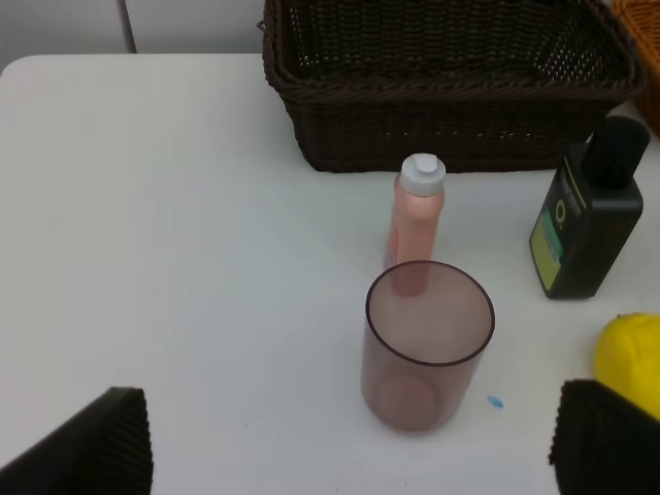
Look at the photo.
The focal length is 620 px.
**distance from camera to the dark brown wicker basket at (443,135)? (in mm) Number only.**
528

**Does the direction the gripper faces take it within 45 mm of the dark brown wicker basket at (443,135)?**
No

